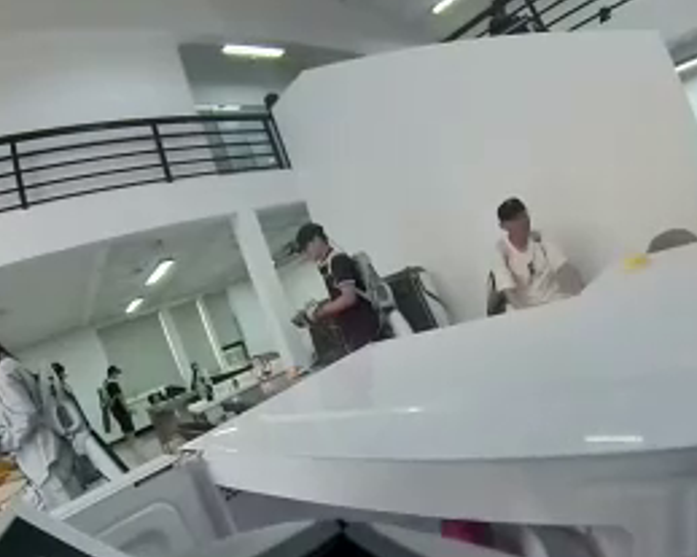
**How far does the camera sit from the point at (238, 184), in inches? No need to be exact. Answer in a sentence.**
The depth of the point at (238, 184) is 179 inches.

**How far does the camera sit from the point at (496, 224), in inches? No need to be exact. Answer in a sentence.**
The depth of the point at (496, 224) is 119 inches.

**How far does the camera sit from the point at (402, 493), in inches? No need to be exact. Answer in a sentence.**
The depth of the point at (402, 493) is 6 inches.

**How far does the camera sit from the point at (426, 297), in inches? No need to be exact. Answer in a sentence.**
The depth of the point at (426, 297) is 136 inches.

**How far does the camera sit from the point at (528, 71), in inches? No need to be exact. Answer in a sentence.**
The depth of the point at (528, 71) is 107 inches.

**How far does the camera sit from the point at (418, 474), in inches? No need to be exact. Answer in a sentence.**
The depth of the point at (418, 474) is 6 inches.

